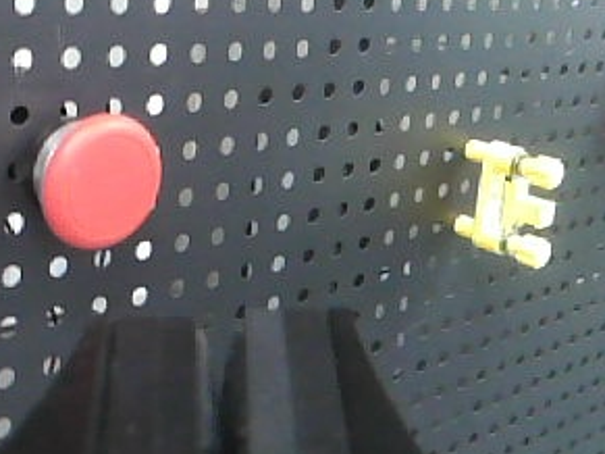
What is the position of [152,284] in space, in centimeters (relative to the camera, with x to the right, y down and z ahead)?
(-4.9, 1.9, 33.3)

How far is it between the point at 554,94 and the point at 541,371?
147 mm

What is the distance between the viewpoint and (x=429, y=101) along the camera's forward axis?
0.41 meters

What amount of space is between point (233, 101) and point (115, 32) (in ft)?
0.18

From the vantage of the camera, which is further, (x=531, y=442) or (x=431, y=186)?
(x=531, y=442)

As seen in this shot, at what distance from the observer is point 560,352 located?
54.8cm

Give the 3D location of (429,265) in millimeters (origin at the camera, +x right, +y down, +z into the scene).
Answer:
(53, 16, 441)

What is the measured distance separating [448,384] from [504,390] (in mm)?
50

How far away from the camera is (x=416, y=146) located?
0.41 metres

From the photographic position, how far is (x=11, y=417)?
308 millimetres

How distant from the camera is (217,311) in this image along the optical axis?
0.36 meters

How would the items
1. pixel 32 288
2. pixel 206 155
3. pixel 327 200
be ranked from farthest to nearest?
pixel 327 200 → pixel 206 155 → pixel 32 288

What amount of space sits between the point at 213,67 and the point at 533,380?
0.28 m

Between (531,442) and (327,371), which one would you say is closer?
(327,371)

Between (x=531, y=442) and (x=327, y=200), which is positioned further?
(x=531, y=442)

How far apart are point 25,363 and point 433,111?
193mm

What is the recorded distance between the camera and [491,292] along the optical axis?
485mm

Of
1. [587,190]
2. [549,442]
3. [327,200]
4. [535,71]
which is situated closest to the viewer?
[327,200]

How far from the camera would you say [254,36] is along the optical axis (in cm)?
33.2

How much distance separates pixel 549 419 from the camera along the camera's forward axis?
21.98 inches

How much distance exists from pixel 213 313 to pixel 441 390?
16.0cm

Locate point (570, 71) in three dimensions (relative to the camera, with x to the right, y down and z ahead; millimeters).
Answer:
(123, -72, 480)

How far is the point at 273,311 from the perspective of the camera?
11.2 cm
